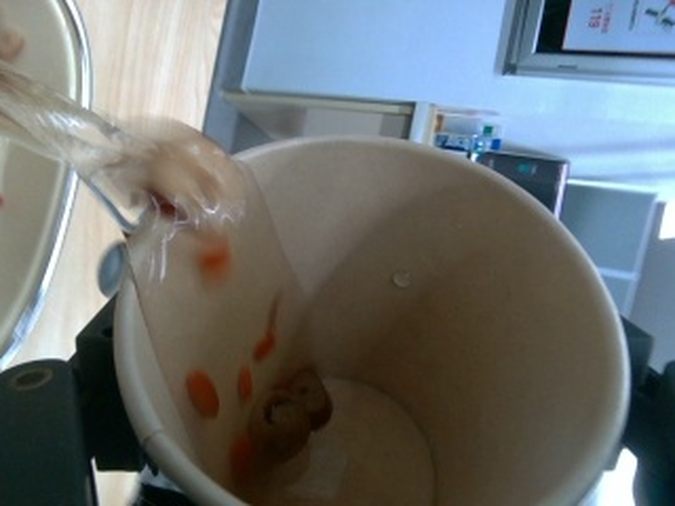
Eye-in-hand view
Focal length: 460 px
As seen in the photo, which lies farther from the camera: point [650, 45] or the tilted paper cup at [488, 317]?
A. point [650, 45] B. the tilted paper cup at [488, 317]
A
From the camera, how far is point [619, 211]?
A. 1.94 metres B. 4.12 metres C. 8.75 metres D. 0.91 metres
A
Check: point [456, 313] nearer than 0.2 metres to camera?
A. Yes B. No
A
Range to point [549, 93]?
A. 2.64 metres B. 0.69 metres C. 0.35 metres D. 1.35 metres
D
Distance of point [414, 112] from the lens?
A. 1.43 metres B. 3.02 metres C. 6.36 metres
A
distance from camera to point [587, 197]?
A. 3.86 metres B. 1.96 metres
B
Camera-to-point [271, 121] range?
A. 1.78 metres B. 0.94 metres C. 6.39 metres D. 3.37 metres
A
